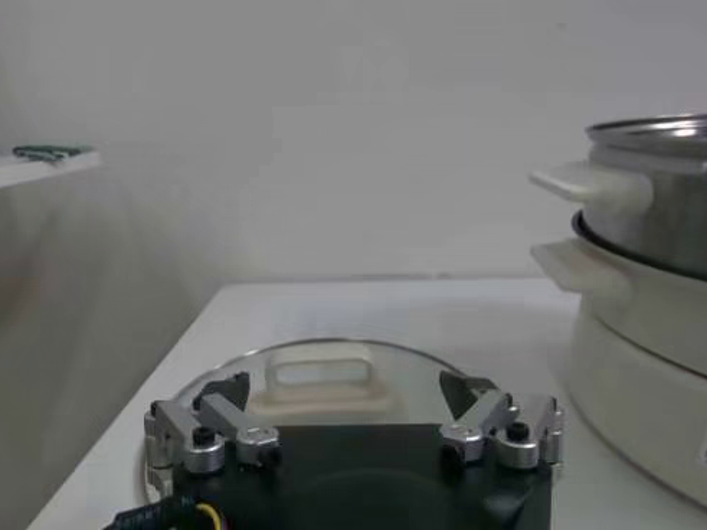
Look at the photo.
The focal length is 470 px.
> Check whether the distance from the camera to the spot at pixel x=311, y=460 exceeds 8 in.
nope
> Check whether the distance from the camera to the spot at pixel x=316, y=206 exceeds 12 in.
yep
> Check whether the distance from the camera to the spot at pixel x=696, y=464 exceeds 20 in.
nope
> Check whether the distance from the camera to the spot at pixel x=104, y=146 exceeds 38 in.
nope
> Check whether the distance from the camera to the spot at pixel x=303, y=166 exceeds 38 in.
nope
> Check whether the distance from the camera to the spot at pixel x=137, y=376 exceeds 80 in.
nope
> At what distance from the camera does the spot at pixel x=606, y=74 appear, in inches?
~24 in
> Give the 3D distance separating the spot at pixel x=696, y=464 and the spot at pixel x=316, y=206. Use inches.
~20 in
